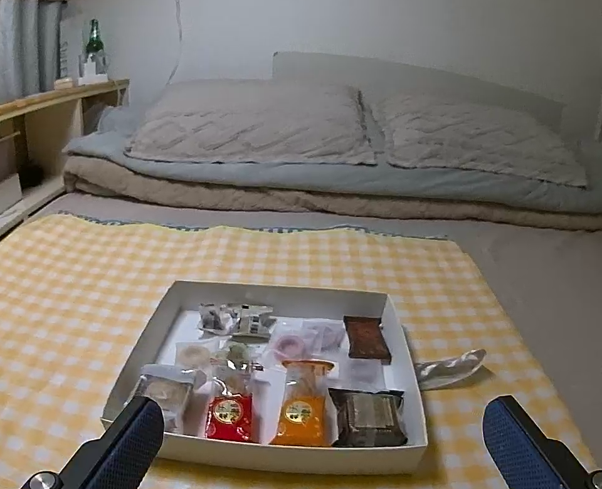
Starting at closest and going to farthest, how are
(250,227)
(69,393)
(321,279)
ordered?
(69,393)
(321,279)
(250,227)

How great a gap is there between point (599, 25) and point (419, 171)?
4.070 feet

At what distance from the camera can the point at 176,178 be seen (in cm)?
98.4

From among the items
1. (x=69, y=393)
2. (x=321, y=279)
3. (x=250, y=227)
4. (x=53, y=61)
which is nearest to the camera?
(x=69, y=393)

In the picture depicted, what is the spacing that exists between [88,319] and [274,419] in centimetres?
33.5

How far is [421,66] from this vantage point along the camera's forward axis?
127.6cm

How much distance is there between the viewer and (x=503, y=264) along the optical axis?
2.524 feet

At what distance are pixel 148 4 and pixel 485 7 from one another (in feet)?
4.126

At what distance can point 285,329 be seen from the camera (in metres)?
0.516

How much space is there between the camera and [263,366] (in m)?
0.463

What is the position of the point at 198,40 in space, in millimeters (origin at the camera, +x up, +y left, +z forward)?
(761, 381, 1253)

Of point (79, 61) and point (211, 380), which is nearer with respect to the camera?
point (211, 380)

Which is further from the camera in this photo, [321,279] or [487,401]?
[321,279]

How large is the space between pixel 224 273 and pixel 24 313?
0.359m

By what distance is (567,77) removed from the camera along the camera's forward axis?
122.5 centimetres

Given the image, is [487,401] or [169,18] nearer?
[487,401]

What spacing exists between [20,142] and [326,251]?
3.630 feet

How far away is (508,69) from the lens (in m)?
1.249

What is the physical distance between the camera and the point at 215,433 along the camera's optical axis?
0.336 metres

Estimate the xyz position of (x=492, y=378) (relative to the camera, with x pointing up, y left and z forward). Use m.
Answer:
(-0.172, -0.252, 0.441)

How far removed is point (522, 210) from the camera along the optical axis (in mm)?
988

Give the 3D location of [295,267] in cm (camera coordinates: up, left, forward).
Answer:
(-4.1, 1.1, 69.3)

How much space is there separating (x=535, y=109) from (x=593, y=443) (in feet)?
4.548
